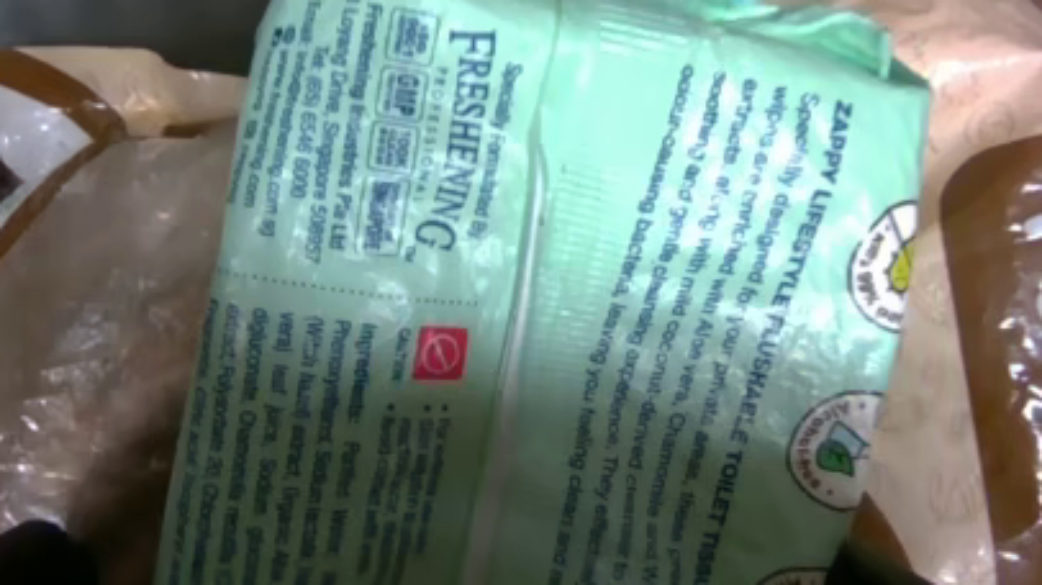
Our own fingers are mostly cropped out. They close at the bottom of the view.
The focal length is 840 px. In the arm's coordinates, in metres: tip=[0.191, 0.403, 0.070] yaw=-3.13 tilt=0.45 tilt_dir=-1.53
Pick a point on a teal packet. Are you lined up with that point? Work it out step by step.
Teal packet: pixel (547, 350)
Going straight down, the gripper lands at: (431, 574)
Offset right in the picture ≈ 0.011 m
Offset up in the picture ≈ 0.027 m
Picture right, in the arm's axes = (cos(yaw), sin(yaw)) = (cos(-3.13), sin(-3.13)) = (-1.000, -0.012)
Picture up, in the arm's axes = (-sin(yaw), cos(yaw)) = (0.012, -1.000)
Move = offset right * picture right + offset up * picture up = 0.011 * (-1.000, -0.012) + 0.027 * (0.012, -1.000) = (-0.011, -0.027) m
Target = tip + move = (0.191, 0.403) + (-0.011, -0.027) = (0.180, 0.376) m
Length of the move = sqrt((-0.011)^2 + (-0.027)^2) = 0.029 m
Lined up (within 0.02 m)? 0.029 >= 0.02, so no
